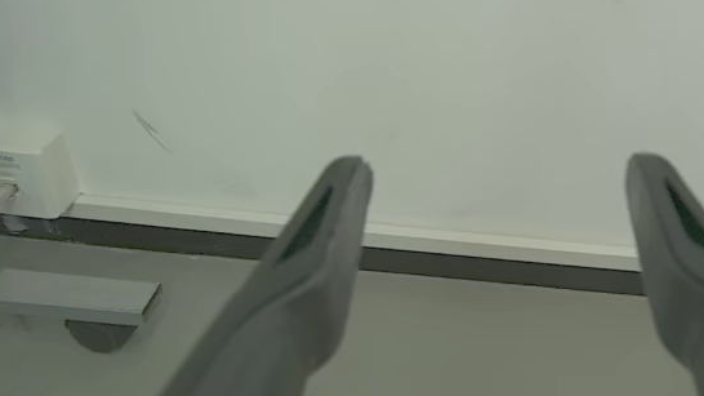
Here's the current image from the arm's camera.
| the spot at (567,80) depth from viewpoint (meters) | 0.586 |
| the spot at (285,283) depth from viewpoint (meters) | 0.084 |
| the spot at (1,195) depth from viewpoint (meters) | 0.762 |
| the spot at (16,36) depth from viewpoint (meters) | 0.703 |
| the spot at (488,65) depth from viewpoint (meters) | 0.596 |
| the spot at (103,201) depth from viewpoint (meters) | 0.810 |
